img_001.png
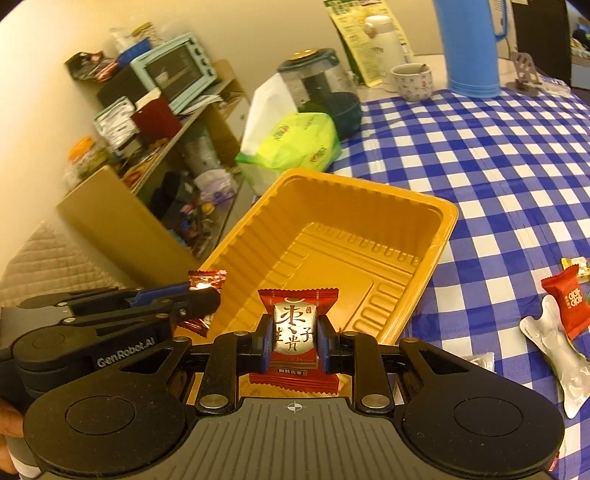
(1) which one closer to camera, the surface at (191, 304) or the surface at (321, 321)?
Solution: the surface at (321, 321)
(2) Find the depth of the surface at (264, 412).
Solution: 0.054 metres
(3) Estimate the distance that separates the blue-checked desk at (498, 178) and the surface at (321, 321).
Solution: 0.330 metres
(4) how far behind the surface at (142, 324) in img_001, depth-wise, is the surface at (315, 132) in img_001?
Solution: 0.262 metres
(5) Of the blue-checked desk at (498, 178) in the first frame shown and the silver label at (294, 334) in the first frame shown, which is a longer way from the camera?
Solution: the blue-checked desk
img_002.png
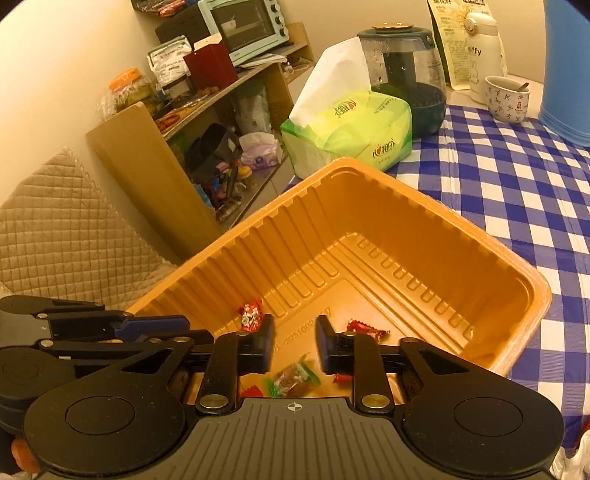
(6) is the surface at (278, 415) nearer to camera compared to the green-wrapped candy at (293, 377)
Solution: yes
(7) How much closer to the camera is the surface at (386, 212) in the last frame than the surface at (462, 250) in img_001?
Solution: 0.034 metres
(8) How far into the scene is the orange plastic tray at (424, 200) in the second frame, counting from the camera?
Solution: 0.186 metres
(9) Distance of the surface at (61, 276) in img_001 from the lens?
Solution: 0.603 metres
